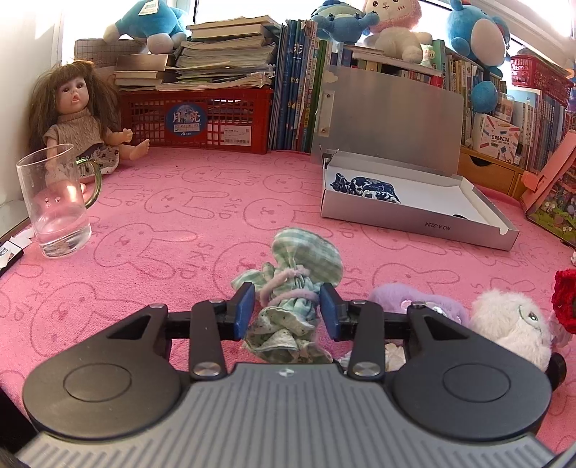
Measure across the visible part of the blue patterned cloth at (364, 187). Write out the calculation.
Actual size ≈ 8.2 cm
Edge pixels: (333, 181), (395, 193)
Size in the image = sqrt((395 - 333)^2 + (193 - 181)^2) = 63 px
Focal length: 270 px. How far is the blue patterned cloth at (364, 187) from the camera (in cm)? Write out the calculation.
Distance from the camera = focal length * actual size / size in the image = 270 * 8.2 / 63 = 35.1 cm
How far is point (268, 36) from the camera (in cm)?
44.8
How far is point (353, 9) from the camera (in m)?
0.470
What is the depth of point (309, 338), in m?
0.124
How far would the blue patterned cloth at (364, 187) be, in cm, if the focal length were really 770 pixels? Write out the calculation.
Distance from the camera = focal length * actual size / size in the image = 770 * 8.2 / 63 = 100.2 cm
